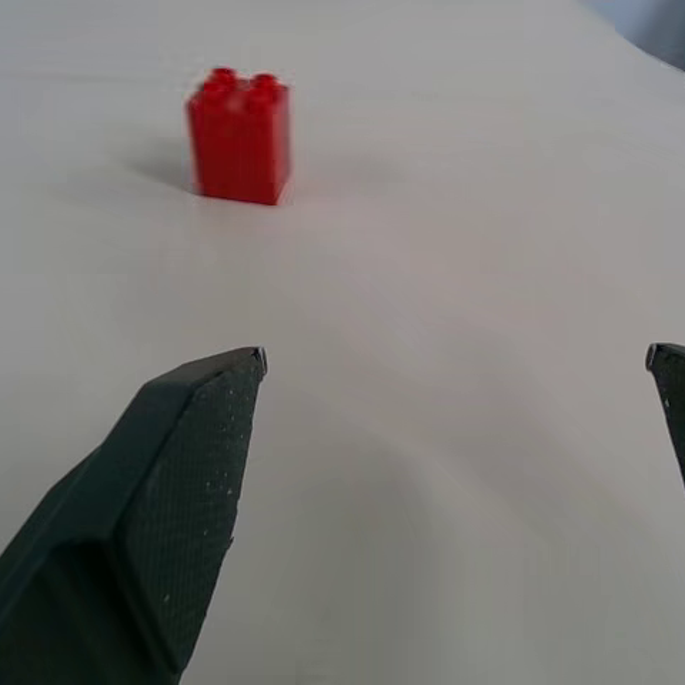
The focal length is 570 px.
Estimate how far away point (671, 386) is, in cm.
9.5
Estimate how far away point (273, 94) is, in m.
0.203
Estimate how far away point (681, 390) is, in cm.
9.2
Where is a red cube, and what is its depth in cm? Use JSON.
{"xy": [240, 136], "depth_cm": 20.1}
